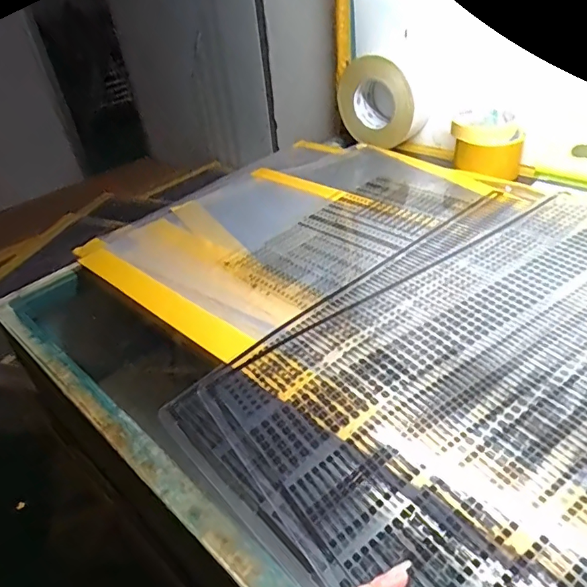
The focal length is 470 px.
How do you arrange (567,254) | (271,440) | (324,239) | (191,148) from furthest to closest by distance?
(191,148) → (324,239) → (567,254) → (271,440)

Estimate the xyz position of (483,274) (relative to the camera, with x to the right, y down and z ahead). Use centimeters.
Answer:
(18.9, -1.9, 47.1)

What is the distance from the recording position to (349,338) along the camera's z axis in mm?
413

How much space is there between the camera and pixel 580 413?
0.33 metres

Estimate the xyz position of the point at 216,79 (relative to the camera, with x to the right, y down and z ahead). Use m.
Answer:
(-0.184, -0.514, 1.140)

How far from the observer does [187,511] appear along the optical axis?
31.8 centimetres

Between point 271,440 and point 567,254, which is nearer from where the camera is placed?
point 271,440

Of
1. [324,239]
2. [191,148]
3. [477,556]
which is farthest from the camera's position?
[191,148]

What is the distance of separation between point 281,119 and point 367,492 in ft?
3.05

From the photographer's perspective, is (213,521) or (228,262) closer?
(213,521)

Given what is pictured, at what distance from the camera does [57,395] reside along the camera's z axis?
0.93 meters

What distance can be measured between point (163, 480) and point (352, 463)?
135 millimetres

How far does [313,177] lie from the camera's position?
31.18 inches

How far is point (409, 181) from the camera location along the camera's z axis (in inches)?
26.14

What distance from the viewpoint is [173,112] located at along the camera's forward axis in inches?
47.80

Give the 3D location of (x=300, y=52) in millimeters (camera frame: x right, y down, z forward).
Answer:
(15, -511, 1003)

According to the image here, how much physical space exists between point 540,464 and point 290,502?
0.528 feet

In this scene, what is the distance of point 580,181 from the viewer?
585 mm

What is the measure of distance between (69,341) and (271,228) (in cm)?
31.8

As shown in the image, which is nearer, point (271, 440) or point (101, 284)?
point (271, 440)

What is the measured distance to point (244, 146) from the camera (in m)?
1.21

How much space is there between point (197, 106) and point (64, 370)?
0.92 m

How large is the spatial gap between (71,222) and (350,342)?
3.198 feet
